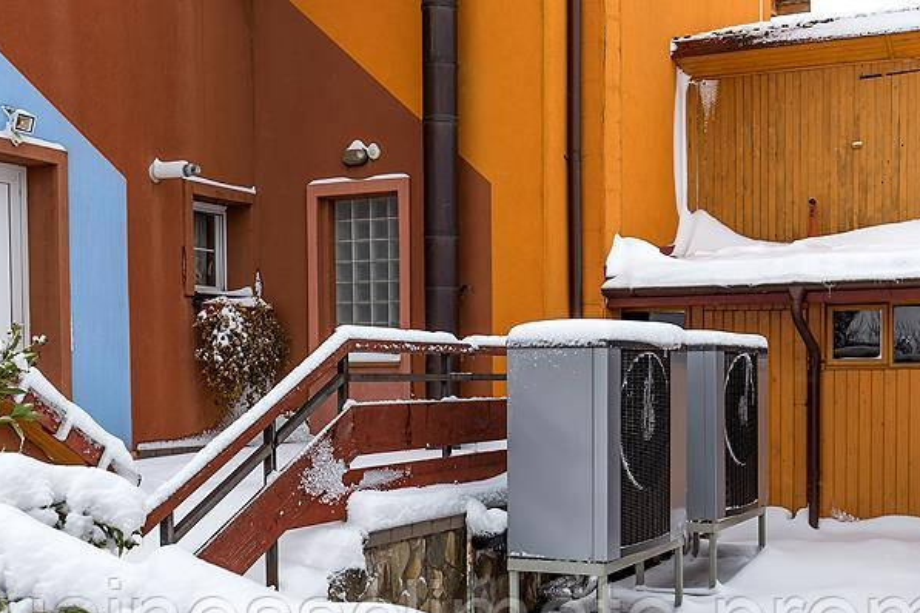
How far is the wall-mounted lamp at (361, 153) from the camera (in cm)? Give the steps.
Edges: (341, 162), (380, 146)
Physical size ≈ 35.3 cm
Size in the image = √((380 - 341)² + (162 - 146)²) = 42 px
Focal length ≈ 1120 px
Distance from the camera = focal length × physical size / size in the image = 1120 × 35.3 / 42 = 941.3 cm
